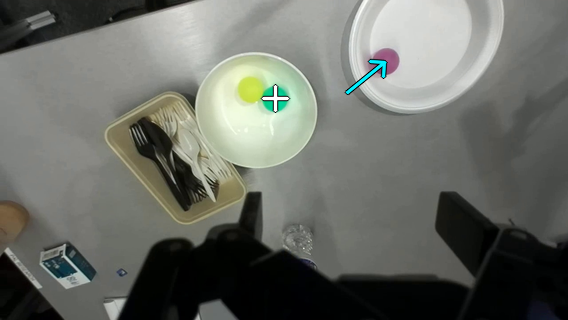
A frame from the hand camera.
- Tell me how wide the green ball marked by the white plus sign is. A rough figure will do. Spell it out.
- Four centimetres
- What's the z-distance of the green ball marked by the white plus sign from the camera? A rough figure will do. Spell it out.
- Fifty centimetres
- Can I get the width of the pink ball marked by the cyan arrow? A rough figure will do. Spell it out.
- Four centimetres
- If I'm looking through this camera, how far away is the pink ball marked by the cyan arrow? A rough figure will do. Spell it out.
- Forty-nine centimetres
